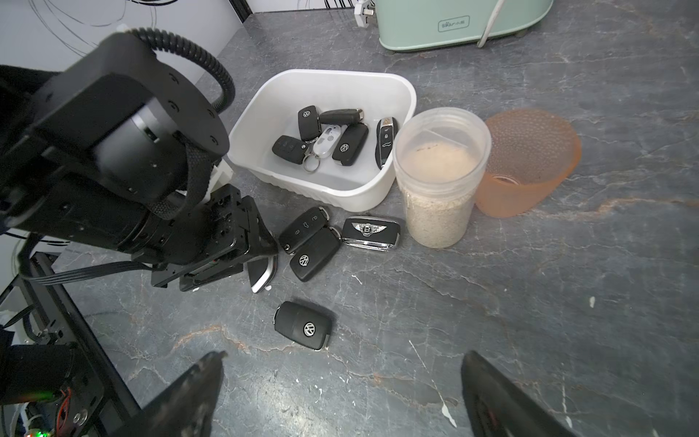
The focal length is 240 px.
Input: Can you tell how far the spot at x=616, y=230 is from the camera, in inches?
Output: about 8.6 inches
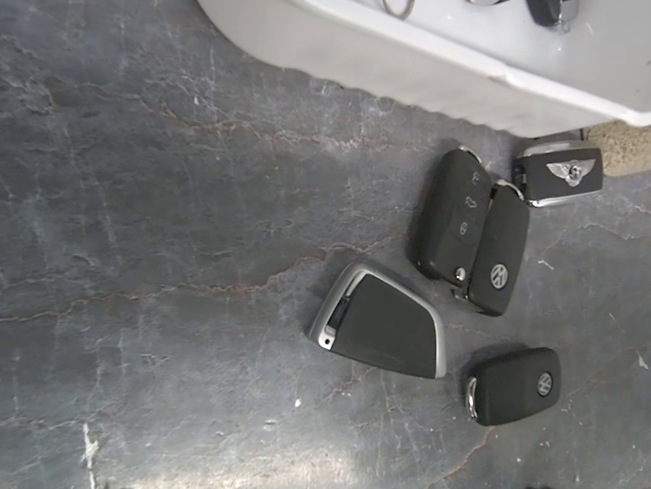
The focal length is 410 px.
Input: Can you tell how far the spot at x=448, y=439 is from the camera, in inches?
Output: about 8.6 inches
